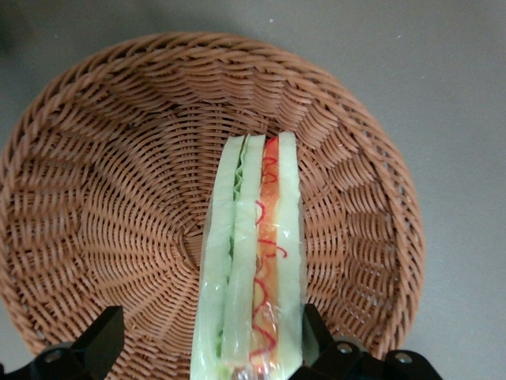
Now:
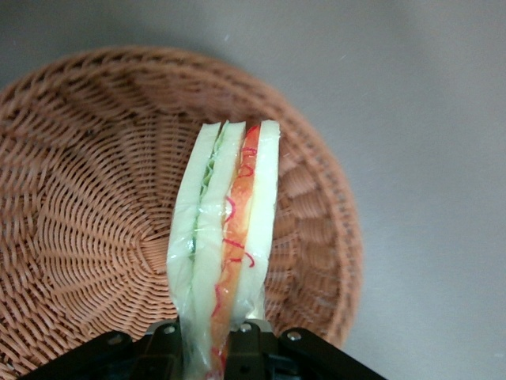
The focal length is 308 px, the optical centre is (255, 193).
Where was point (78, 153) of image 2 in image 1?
[120, 147]
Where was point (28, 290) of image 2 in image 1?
[74, 284]
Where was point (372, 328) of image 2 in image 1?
[425, 329]
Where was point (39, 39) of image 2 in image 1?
[79, 31]
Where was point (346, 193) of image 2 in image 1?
[408, 186]
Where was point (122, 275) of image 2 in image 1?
[165, 271]
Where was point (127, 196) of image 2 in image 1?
[170, 191]
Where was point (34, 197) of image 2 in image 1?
[78, 192]
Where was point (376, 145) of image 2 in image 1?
[434, 132]
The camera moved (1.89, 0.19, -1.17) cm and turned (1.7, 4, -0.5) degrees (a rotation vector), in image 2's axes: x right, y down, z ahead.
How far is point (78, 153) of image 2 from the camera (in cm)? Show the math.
In image 1: (120, 147)
Lens distortion: small
With the camera's turn undone = (120, 147) rotated by (-1.7, -4, 0.5) degrees = (95, 154)
Disparity in x = 95 - 78 = 17 px
Pixels from centre = 95 - 255 = -160 px
Depth = (focal length · move right - pixels from centre · move ahead) / disparity = (308 · 1.89 - (-160) · (-1.17)) / 17 = (582.12 - 187.2) / 17 = 394.92 / 17 = 23.2 cm
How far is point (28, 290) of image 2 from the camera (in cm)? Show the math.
In image 1: (74, 284)
Lens distortion: small
With the camera's turn undone = (74, 284) rotated by (-1.7, -4, 0.5) degrees = (41, 297)
Disparity in x = 41 - 28 = 13 px
Pixels from centre = 41 - 255 = -214 px
Depth = (focal length · move right - pixels from centre · move ahead) / disparity = (308 · 1.89 - (-214) · (-1.17)) / 13 = (582.12 - 250.38) / 13 = 331.74 / 13 = 25.5 cm
